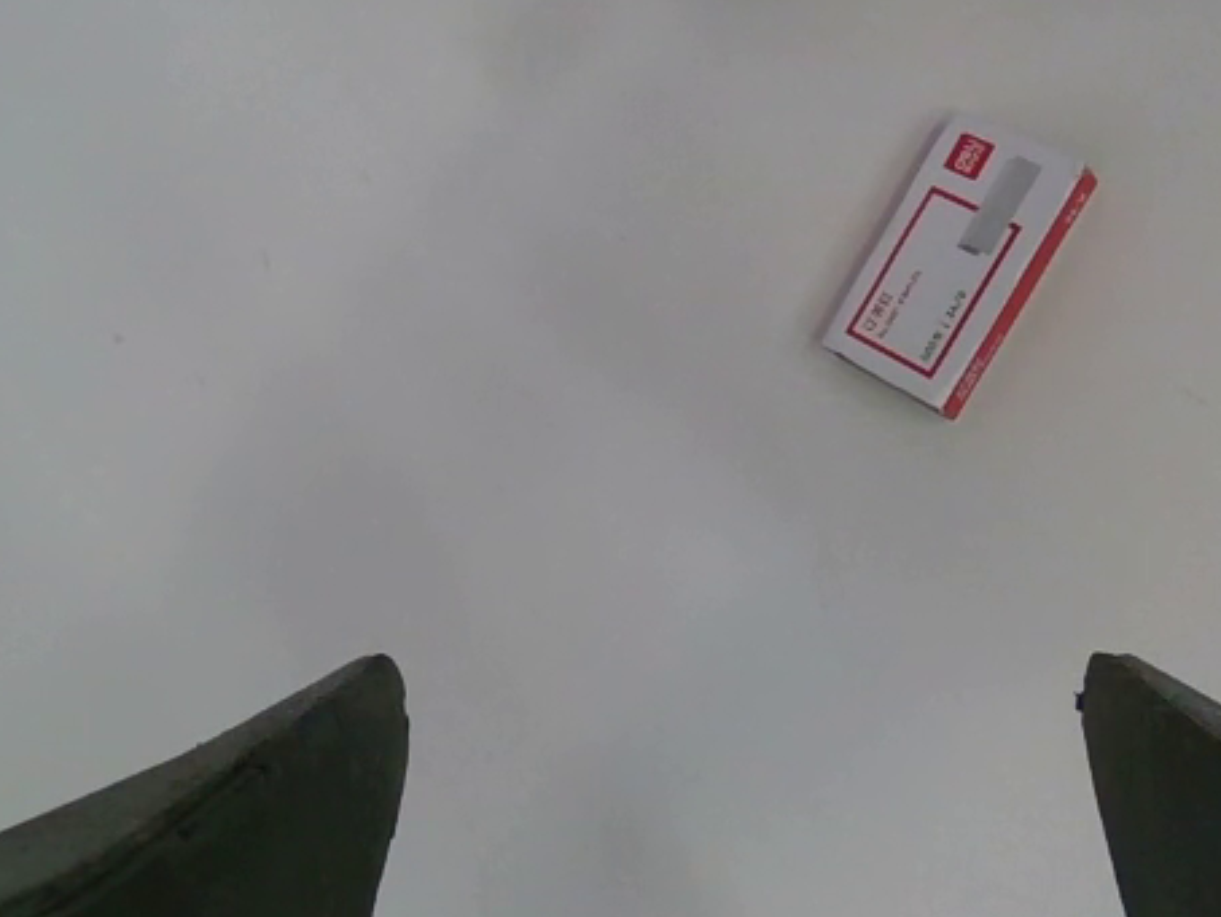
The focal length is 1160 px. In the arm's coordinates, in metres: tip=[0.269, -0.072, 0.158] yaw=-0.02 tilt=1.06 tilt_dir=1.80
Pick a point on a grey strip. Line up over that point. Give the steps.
Grey strip: pixel (1015, 178)
Going straight down, the gripper lands at: (992, 689)
Offset right in the image ≈ 0.011 m
Offset up in the image ≈ 0.127 m
Image right, in the arm's axes = (cos(yaw), sin(yaw)) = (cos(-0.02), sin(-0.02)) = (1.000, -0.020)
Image up, in the arm's axes = (-sin(yaw), cos(yaw)) = (0.020, 1.000)
Move = offset right × image right + offset up × image up = 0.011 × (1.000, -0.020) + 0.127 × (0.020, 1.000) = (0.014, 0.127) m
Target = tip + move = (0.269, -0.072) + (0.014, 0.127) = (0.283, 0.055) m
Length of the move = √(0.014² + 0.127²) = 0.128 m
Already lined up (within 0.02 m)? 0.128 ≥ 0.02, so no
